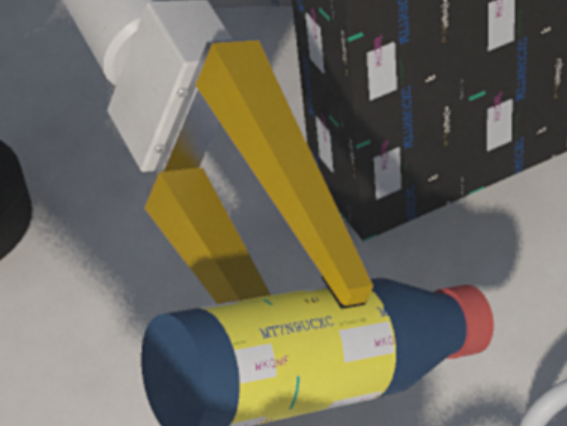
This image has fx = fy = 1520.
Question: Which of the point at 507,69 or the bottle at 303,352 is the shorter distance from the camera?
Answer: the bottle at 303,352

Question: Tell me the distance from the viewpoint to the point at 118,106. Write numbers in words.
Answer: seventy centimetres

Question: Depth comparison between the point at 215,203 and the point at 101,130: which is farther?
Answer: the point at 101,130

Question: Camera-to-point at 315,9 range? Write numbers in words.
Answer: seventy-four centimetres

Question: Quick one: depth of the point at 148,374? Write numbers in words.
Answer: fifty-eight centimetres

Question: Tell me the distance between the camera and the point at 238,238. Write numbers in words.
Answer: sixty-seven centimetres

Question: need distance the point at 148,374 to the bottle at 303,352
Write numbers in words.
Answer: six centimetres

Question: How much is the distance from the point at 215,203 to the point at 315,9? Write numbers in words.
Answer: twelve centimetres

